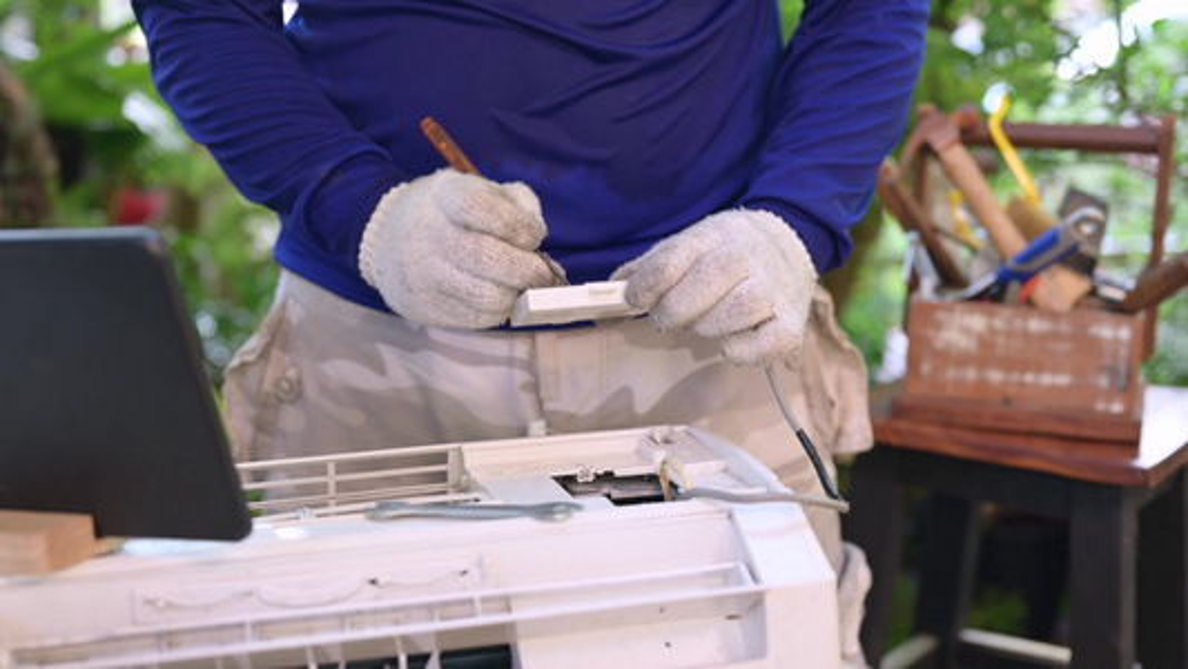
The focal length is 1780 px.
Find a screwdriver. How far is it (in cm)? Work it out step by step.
Position in the image: (471, 168)
Opposite edges: (424, 119), (567, 284)
Size in pixels = √((567 - 424)² + (284 - 119)²) = 218 px
Actual size ≈ 15.5 cm
Distance from the camera = focal length · actual size / size in pixels = 1780 · 15.5 / 218 = 126.6 cm
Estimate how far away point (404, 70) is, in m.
1.34
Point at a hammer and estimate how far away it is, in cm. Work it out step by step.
Position in the image: (988, 208)
Opposite edges: (919, 121), (1070, 308)
Size in pixels = √((1070 - 919)² + (308 - 121)²) = 240 px
Actual size ≈ 22.8 cm
Distance from the camera = focal length · actual size / size in pixels = 1780 · 22.8 / 240 = 169.1 cm
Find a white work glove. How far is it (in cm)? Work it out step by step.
Position in the image: (455, 250)
Opposite edges: (359, 253), (538, 246)
Size in pixels = √((538 - 359)² + (253 - 246)²) = 179 px
Actual size ≈ 12.0 cm
Distance from the camera = focal length · actual size / size in pixels = 1780 · 12.0 / 179 = 119.3 cm
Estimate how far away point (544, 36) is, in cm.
133.5
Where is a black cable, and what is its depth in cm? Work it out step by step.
Position in the image: (803, 440)
Opposite edges: (765, 369), (845, 502)
Size in pixels = √((845 - 765)² + (502 - 369)²) = 155 px
Actual size ≈ 10.3 cm
Distance from the camera = focal length · actual size / size in pixels = 1780 · 10.3 / 155 = 118.3 cm
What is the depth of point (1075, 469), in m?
1.56
